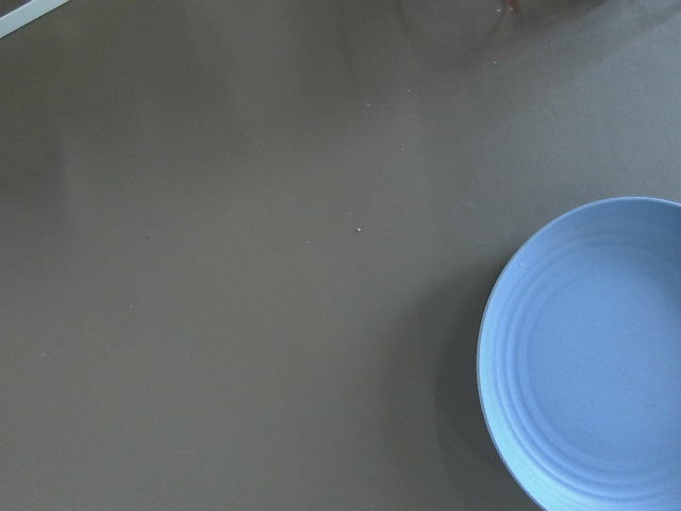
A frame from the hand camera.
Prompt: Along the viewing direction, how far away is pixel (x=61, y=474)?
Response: Roughly 0.316 metres

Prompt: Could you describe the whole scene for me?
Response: A dark grey surface with a few tiny specks fills most of the view, and a shallow blue dish with faint rings inside it sits at the lower right, partly out of frame. A pale strip crosses the top left corner, and a small bit of something reddish shows at the top edge.

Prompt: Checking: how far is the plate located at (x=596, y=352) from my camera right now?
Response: Roughly 0.346 metres

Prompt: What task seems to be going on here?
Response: No task is clearly under way; there is just an empty dish on a surface.

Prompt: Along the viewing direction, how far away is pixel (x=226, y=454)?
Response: Roughly 0.325 metres

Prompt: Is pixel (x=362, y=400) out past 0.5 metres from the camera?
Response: No

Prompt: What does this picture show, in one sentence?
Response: A round blue dish, partly cut off by the right edge, sits on a mostly bare dark grey surface.

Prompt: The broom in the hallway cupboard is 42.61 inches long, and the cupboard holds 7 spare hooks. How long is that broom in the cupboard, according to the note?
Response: 42.61 inches

